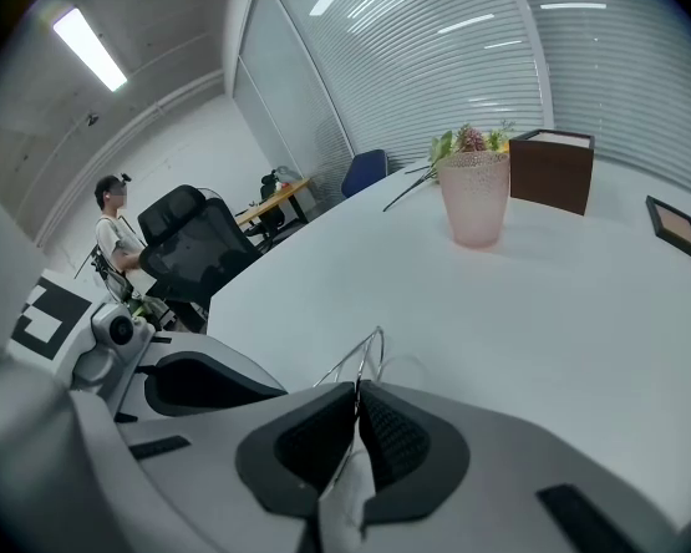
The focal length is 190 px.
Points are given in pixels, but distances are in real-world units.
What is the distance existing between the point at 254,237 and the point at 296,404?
2678 mm

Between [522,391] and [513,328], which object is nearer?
[522,391]

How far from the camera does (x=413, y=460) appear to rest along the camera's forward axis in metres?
0.046

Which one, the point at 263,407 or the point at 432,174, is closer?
the point at 263,407

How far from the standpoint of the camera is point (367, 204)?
0.447 m

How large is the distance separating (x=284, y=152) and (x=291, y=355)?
7.503 feet

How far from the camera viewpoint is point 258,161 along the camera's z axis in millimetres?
2314

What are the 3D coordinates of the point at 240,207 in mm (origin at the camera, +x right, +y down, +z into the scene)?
(-1467, -981, 2429)

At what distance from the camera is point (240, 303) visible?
13.43 inches

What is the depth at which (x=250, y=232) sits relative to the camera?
210.9 centimetres

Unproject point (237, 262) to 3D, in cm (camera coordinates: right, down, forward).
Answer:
(-56.7, -8.1, 92.4)

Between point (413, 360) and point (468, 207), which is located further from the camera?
point (468, 207)

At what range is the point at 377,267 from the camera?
0.246m

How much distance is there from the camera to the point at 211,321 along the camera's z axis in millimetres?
343

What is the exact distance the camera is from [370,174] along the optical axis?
3.107 ft

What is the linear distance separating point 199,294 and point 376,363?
1012mm

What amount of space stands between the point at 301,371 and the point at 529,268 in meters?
0.254
